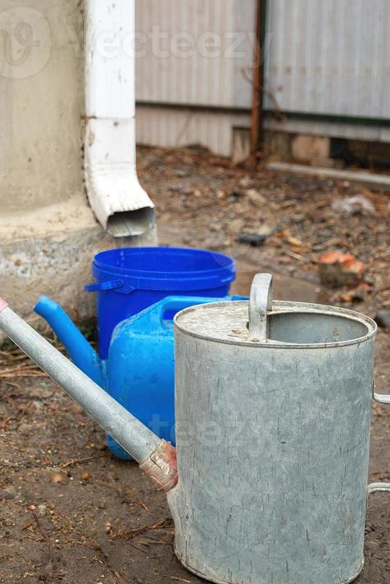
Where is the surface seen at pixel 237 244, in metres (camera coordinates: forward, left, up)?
(5.05, -0.27, 0.31)

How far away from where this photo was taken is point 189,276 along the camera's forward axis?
2.53 m

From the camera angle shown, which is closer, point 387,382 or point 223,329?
point 223,329

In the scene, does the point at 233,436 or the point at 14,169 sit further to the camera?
the point at 14,169

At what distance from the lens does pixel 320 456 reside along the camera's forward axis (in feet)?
5.61

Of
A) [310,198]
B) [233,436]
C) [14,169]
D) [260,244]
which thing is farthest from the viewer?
[310,198]

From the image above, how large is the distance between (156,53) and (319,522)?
720 cm

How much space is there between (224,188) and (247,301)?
4452 millimetres

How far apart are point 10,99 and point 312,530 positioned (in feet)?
6.26

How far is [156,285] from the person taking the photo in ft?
8.24

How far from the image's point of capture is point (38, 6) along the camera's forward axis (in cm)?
283

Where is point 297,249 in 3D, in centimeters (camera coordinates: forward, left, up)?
(493, -65, 27)

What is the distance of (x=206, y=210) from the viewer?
5.87 meters

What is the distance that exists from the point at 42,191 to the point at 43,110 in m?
0.31

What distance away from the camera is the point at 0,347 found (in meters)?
2.87

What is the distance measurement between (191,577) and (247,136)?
583 centimetres

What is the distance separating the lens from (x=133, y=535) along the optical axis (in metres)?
2.06

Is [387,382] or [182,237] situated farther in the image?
[182,237]

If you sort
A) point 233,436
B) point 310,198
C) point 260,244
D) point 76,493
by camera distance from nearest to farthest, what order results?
point 233,436, point 76,493, point 260,244, point 310,198

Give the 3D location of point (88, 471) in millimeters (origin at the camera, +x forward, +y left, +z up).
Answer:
(2360, 323, -540)

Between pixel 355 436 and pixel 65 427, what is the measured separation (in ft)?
3.79

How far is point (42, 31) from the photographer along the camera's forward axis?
2.85m

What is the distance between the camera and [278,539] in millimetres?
1742
